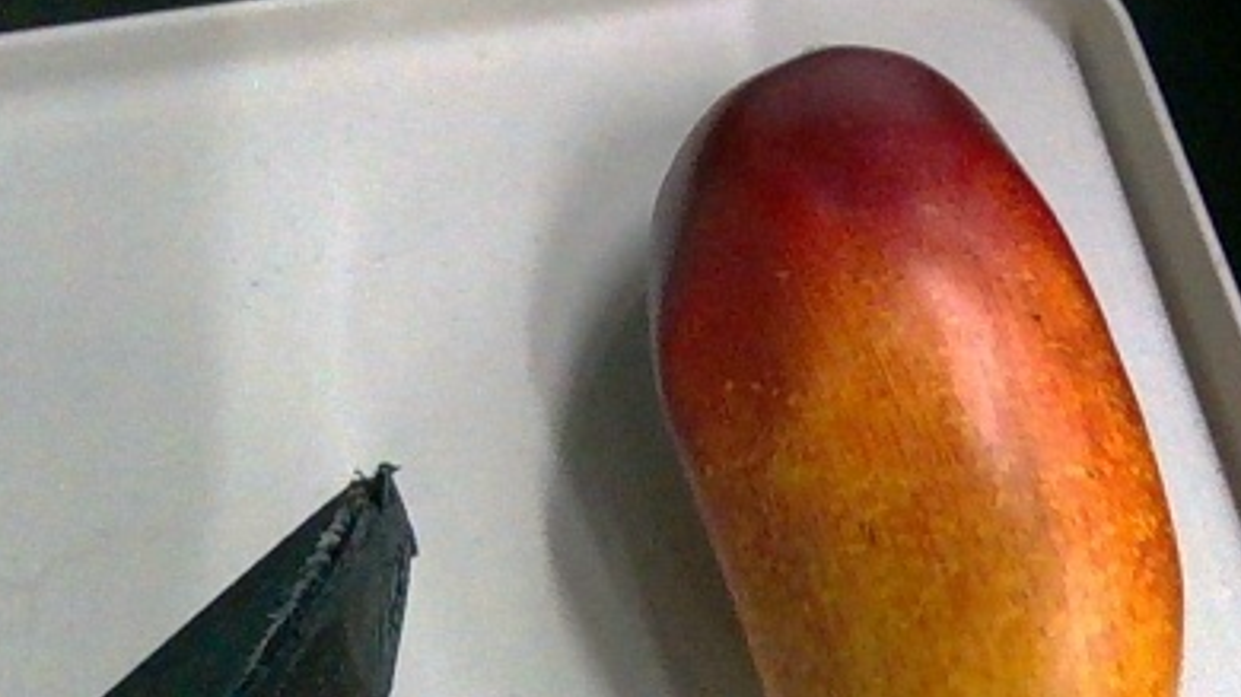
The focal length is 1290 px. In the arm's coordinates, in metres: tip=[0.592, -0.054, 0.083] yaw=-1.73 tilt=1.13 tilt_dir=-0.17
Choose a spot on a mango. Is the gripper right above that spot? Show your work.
Mango: pixel (898, 405)
Where the gripper would land: (888, 664)
Gap right in the image ≈ 0.003 m
Gap up in the image ≈ 0.027 m
Image right, in the arm's axes = (cos(yaw), sin(yaw)) = (cos(-1.73), sin(-1.73)) = (-0.159, -0.987)
Image up, in the arm's axes = (-sin(yaw), cos(yaw)) = (0.987, -0.159)
Move = gap right × image right + gap up × image up = 0.003 × (-0.159, -0.987) + 0.027 × (0.987, -0.159) = (0.026, -0.007) m
Goal = tip + move = (0.592, -0.054) + (0.026, -0.007) = (0.618, -0.061) m
Distance to move = √(0.026² + (-0.007)²) = 0.027 m
Lined up (within 0.02 m)? 0.027 ≥ 0.02, so no
